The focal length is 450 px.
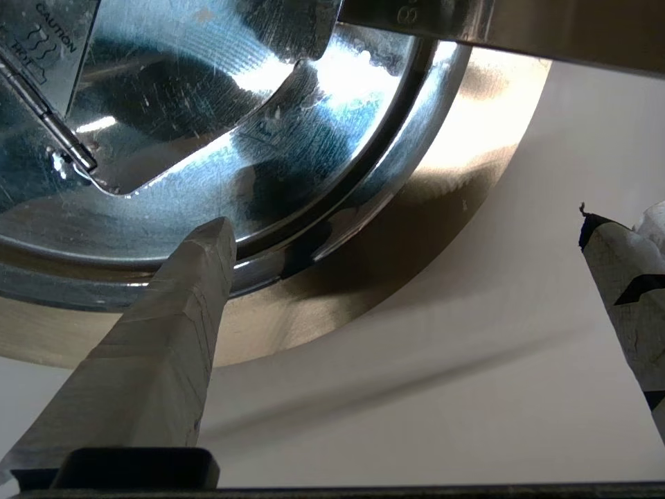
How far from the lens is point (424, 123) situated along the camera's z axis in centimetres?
16.4

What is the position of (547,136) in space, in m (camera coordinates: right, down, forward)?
(0.092, -0.049, 0.182)

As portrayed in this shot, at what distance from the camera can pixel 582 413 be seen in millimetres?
241

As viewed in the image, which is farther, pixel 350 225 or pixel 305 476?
pixel 305 476

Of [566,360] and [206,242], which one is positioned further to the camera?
[566,360]

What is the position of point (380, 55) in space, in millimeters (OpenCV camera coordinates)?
(17, -70, 159)

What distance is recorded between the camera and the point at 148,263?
0.594 ft

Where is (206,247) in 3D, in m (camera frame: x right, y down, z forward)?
(-0.031, -0.001, 0.113)

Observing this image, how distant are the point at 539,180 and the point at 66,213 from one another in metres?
0.192

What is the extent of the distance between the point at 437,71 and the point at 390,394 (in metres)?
0.159

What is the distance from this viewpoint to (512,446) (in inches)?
9.82

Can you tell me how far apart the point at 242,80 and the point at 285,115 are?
19mm

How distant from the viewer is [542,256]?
204 mm

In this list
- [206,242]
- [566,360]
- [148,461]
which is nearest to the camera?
[148,461]

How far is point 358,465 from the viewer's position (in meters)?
0.250

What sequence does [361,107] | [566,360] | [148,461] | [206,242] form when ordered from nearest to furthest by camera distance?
[148,461], [206,242], [361,107], [566,360]

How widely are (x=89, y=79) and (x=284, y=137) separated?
0.226ft

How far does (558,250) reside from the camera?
7.98 inches

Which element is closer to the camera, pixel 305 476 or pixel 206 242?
pixel 206 242

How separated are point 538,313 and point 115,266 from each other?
0.194 meters

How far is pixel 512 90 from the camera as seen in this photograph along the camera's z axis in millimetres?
160

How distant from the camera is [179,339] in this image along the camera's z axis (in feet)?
0.284
